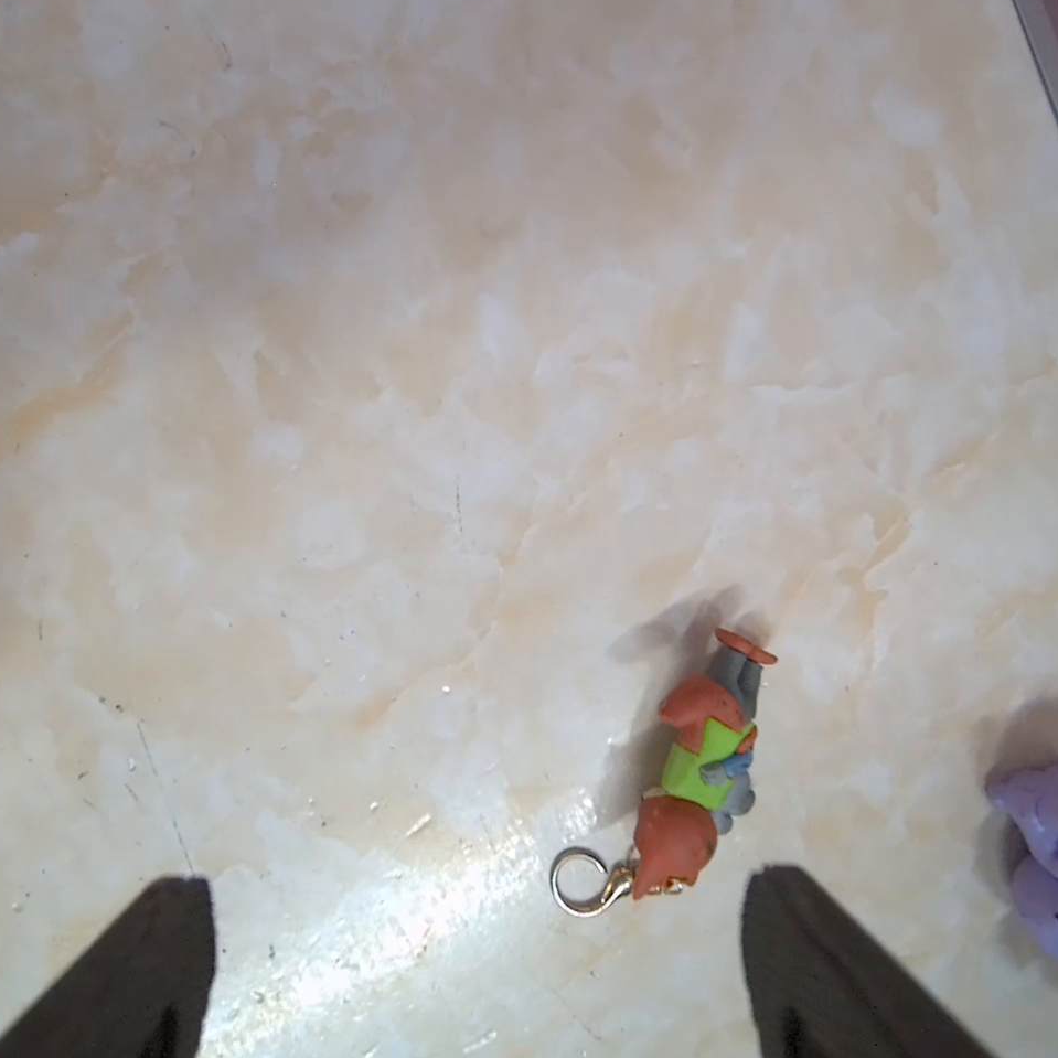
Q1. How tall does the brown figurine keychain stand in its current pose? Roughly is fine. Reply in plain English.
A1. Its top is 26 mm up.

